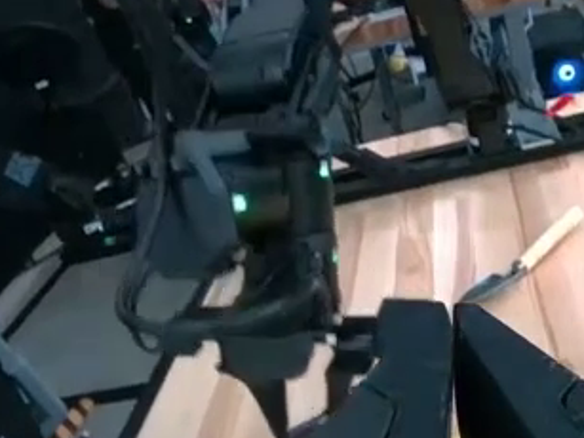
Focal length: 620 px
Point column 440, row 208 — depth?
about 73 cm
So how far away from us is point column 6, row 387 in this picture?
about 120 cm
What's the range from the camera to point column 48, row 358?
about 259 cm
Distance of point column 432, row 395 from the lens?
about 7 cm
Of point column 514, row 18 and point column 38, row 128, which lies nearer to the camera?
point column 514, row 18
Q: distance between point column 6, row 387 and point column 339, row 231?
about 77 cm
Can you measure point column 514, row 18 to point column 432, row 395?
about 190 cm
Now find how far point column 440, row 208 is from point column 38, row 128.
about 290 cm
